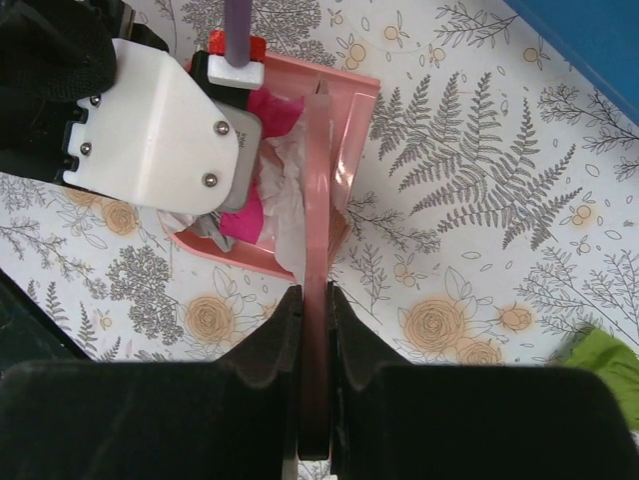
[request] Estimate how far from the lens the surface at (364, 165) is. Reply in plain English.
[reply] From the viewpoint of this photo, the surface at (364, 165) is 27 centimetres away.
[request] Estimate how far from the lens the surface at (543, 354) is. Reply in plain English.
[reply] From the viewpoint of this photo, the surface at (543, 354) is 28 centimetres away.
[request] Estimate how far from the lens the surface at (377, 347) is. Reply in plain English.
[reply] From the viewpoint of this photo, the surface at (377, 347) is 9 centimetres away.
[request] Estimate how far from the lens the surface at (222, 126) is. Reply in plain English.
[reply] From the viewpoint of this photo, the surface at (222, 126) is 15 centimetres away.
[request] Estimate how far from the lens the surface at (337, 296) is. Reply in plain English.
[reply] From the viewpoint of this photo, the surface at (337, 296) is 13 centimetres away.
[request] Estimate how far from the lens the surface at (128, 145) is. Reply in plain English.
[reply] From the viewpoint of this photo, the surface at (128, 145) is 14 centimetres away.
